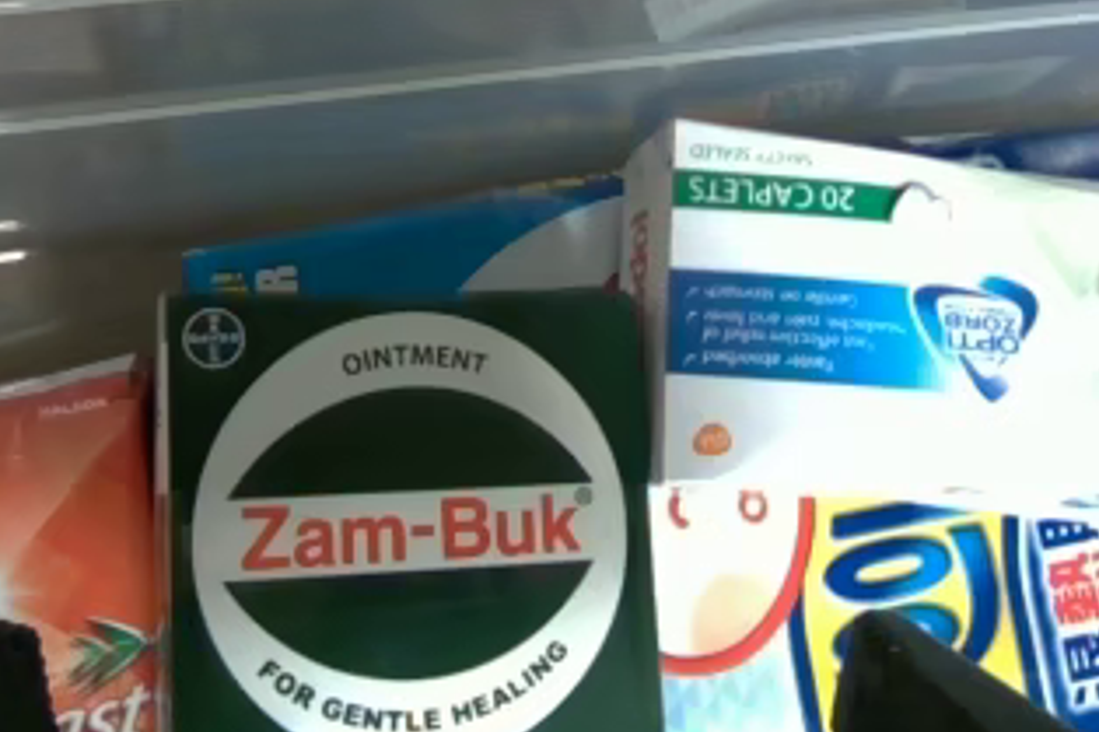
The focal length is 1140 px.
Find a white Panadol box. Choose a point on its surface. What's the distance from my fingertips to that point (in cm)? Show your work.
Where the fingertips would meet: pixel (404, 678), depth ≈ 9.5 cm
White Panadol box: pixel (960, 337), depth ≈ 15.5 cm
Ahead = object depth - fingertip depth = 15.5 - 9.5 = 6.0 cm
Right of the fingertips ≈ 7.5 cm
Down from the fingertips ≈ -2.5 cm
Straight-line distance = sqrt(ahead^2 + right^2 + down^2) = sqrt(6.0^2 + 7.5^2 + (-2.5)^2) = 9.9 cm
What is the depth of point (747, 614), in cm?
17.1
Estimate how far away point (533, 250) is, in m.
0.173
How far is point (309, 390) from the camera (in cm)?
14.5
